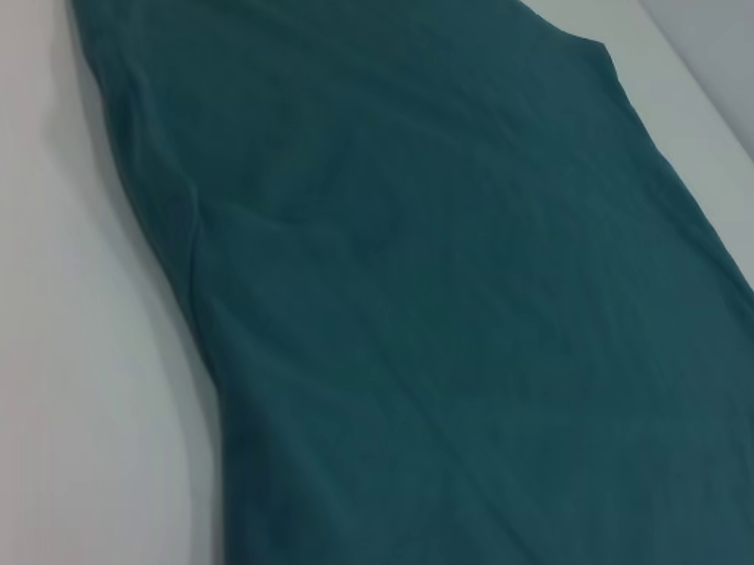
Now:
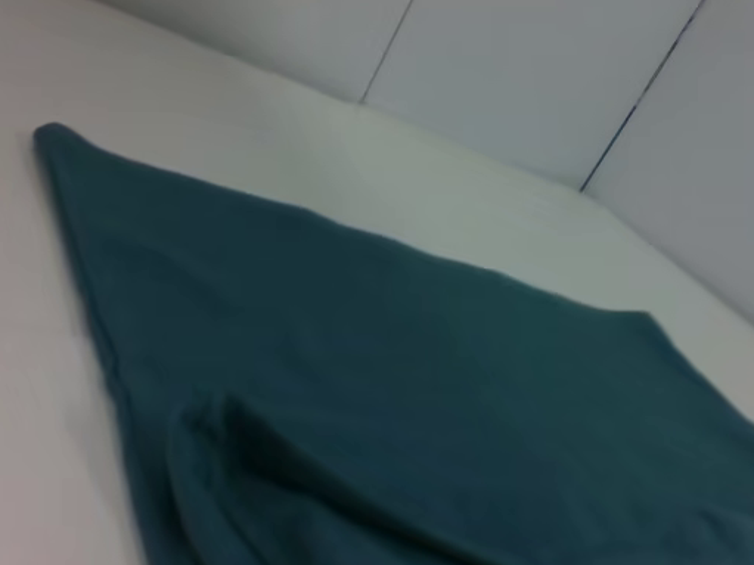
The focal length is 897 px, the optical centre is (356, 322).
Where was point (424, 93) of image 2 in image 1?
out of view
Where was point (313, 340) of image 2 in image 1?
[341, 55]
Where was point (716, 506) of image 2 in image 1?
[675, 295]
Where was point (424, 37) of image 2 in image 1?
out of view
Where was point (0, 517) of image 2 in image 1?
[43, 136]
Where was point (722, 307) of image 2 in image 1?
[726, 128]
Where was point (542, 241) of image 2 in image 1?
[572, 19]
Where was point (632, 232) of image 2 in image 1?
[660, 34]
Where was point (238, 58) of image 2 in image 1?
out of view
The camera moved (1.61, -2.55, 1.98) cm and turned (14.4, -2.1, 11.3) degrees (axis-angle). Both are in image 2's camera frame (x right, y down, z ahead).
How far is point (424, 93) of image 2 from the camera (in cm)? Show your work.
In image 1: out of view, so can't triangulate
Estimated depth ≈ 105.8 cm
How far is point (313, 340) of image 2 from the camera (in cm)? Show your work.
In image 1: (341, 55)
Lens distortion: small
Corrected for the turn = (341, 55) rotated by (-14.4, 2.1, -11.3) degrees = (346, 291)
Parallax in y = 291 - 340 = -49 px
Pixels from centre = 291 - 322 = -31 px
Depth = (focal length · move down - pixels from centre · move ahead) / parallax = (897 · (-2.55) - (-31) · 1.98) / (-49) = (-2287.35 - (-61.38)) / (-49) = -2225.97 / (-49) = 45.4 cm
